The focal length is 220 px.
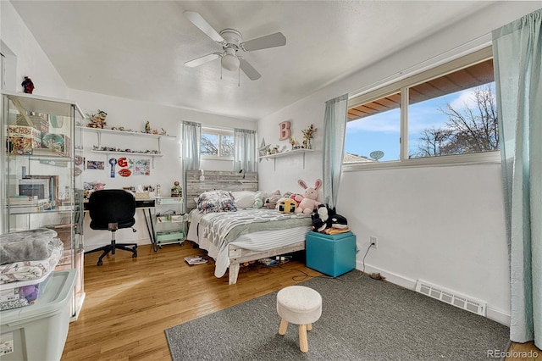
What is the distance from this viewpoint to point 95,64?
2652 millimetres

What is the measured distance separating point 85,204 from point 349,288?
3660 mm

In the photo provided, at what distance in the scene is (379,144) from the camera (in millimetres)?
2666

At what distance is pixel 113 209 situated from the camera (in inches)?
119

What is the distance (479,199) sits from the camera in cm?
183

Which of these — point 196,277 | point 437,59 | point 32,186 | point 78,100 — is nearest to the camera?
point 32,186

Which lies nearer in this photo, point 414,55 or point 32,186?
point 32,186

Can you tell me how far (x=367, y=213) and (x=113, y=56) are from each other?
11.4 feet

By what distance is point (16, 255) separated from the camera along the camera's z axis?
3.49ft

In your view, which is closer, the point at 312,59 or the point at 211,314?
the point at 211,314

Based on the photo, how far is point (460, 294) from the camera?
6.30 ft

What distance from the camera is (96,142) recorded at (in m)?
3.55

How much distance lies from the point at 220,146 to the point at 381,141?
318 cm

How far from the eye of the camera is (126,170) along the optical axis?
373 cm

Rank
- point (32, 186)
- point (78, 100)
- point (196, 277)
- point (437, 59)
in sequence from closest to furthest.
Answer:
1. point (32, 186)
2. point (437, 59)
3. point (196, 277)
4. point (78, 100)

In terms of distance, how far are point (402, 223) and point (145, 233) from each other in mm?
3970

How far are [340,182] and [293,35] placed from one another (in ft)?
6.03

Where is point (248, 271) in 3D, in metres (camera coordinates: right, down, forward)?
(-0.28, 1.13, 2.70)

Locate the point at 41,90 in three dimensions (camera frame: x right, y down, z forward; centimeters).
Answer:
(-246, -97, 234)

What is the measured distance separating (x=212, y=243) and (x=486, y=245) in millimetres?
2650

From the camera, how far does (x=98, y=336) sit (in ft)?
5.08

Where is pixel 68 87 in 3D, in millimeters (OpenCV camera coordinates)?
(-3049, -1394, 3271)

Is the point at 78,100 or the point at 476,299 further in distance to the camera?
the point at 78,100
